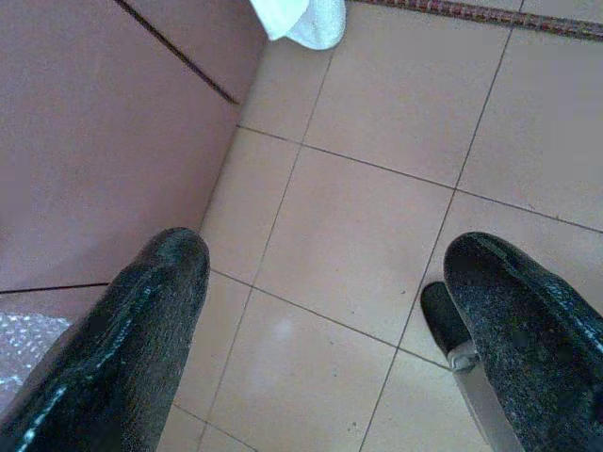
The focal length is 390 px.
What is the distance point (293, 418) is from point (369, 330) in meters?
0.224

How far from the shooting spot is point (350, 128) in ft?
2.347

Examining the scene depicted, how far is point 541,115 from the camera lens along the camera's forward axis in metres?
0.623

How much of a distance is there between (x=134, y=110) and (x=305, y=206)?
347 mm

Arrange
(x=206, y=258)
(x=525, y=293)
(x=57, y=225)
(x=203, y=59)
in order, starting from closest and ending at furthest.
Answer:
1. (x=525, y=293)
2. (x=206, y=258)
3. (x=57, y=225)
4. (x=203, y=59)

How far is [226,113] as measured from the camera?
73.1 centimetres

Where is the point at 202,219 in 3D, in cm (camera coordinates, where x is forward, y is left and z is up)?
(78.3, 20.7, 1.4)

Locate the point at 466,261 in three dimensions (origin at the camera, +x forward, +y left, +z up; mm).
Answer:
(92, -39, -8)

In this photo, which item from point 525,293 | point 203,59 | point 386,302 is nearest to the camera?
point 525,293

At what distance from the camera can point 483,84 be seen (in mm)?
649

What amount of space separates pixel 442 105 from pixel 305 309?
0.440 meters

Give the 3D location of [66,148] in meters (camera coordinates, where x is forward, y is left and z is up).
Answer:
(0.421, 0.261, 0.086)

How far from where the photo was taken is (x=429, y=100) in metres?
0.675

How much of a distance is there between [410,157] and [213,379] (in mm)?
569

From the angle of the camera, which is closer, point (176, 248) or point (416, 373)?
point (176, 248)

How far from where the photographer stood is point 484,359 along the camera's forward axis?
87 mm

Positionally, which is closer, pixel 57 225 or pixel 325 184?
pixel 57 225

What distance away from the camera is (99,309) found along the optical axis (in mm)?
65

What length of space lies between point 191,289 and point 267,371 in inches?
27.56

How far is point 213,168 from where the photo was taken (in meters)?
0.757

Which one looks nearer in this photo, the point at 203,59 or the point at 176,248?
the point at 176,248

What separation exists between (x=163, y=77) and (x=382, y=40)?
1.333 feet

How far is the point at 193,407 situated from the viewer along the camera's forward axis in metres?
0.771
